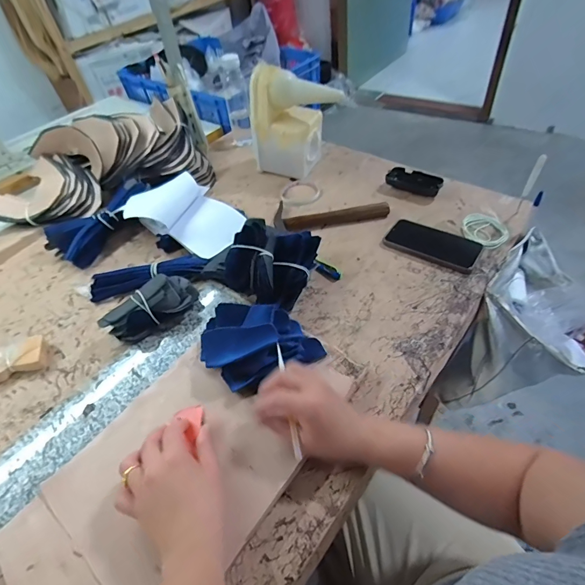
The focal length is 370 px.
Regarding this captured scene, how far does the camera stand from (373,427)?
1.328 feet

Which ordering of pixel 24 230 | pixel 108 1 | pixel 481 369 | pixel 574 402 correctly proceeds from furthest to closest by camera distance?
1. pixel 108 1
2. pixel 574 402
3. pixel 24 230
4. pixel 481 369

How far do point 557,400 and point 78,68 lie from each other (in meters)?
2.436

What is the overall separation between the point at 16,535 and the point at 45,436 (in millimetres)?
104

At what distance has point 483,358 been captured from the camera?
0.638 metres

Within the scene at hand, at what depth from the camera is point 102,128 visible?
0.774 m

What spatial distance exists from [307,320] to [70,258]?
0.451 metres

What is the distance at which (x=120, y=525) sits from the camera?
0.375 metres

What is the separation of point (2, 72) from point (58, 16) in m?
0.485

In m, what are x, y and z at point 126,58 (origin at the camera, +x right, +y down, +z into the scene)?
(-0.861, -1.211, 1.906)

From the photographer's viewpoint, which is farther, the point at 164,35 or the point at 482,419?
the point at 482,419

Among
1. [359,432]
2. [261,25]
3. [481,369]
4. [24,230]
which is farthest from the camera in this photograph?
[261,25]

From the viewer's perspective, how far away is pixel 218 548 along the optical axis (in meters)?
0.320

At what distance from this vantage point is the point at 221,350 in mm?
462

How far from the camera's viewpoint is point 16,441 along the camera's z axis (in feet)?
1.488

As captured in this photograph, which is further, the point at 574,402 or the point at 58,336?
the point at 574,402

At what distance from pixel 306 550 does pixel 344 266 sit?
406 mm

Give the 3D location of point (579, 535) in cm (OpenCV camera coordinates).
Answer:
(20.4, 17.3, 26.2)

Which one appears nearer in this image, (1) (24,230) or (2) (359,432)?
(2) (359,432)

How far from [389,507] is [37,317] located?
0.636m

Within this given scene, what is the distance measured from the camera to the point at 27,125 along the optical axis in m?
2.061

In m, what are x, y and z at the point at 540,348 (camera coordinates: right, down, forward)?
(0.405, 0.091, 0.602)

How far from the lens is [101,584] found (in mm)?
347
